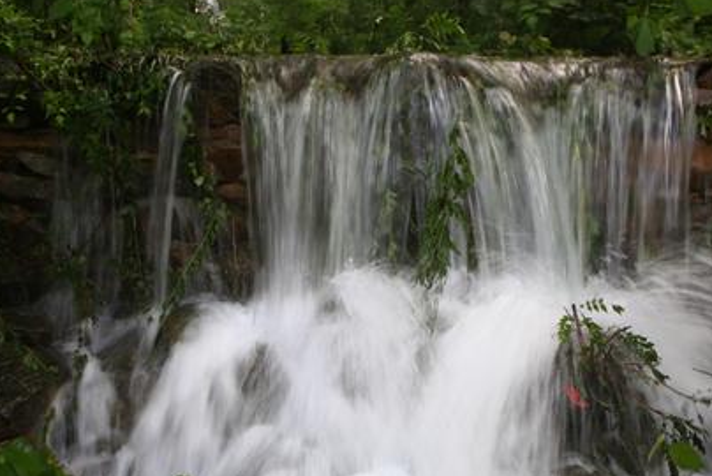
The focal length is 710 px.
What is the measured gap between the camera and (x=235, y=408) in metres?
3.51

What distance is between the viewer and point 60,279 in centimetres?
447

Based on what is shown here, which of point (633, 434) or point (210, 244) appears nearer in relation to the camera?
point (633, 434)

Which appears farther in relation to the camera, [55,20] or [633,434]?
[55,20]

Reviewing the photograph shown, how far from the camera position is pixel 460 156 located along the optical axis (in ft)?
12.3

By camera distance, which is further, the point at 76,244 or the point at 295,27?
the point at 295,27

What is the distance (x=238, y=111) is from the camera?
433 cm

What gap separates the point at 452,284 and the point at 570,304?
0.67 meters

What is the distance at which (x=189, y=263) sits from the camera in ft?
13.8

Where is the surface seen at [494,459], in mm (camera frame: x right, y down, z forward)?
(628, 1003, 3140)

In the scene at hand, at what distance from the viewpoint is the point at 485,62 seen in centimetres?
427

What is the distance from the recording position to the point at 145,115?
4.37 meters

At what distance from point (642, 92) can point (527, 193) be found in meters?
0.91

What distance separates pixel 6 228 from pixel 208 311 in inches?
53.2

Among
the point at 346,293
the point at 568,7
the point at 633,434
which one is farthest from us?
the point at 568,7

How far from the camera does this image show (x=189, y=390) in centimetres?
361

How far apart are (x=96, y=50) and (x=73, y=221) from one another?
1035mm

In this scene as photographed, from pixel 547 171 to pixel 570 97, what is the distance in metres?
0.47

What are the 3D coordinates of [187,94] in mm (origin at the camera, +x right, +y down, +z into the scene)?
(-981, -841, 4314)

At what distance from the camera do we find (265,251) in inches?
173

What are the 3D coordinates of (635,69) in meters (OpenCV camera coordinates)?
(1.68, -1.01, 4.21)

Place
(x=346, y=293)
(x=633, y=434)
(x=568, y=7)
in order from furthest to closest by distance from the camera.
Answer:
(x=568, y=7) → (x=346, y=293) → (x=633, y=434)

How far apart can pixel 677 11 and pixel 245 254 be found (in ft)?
10.4
